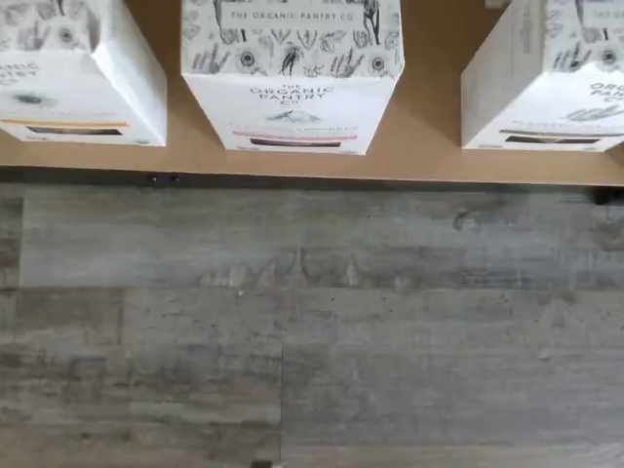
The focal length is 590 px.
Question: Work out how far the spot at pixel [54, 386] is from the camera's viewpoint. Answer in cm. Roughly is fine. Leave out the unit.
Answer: 54

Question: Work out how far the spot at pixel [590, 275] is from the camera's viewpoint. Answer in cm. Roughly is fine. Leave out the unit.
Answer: 57

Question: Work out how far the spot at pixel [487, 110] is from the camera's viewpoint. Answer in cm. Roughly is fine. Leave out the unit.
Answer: 42

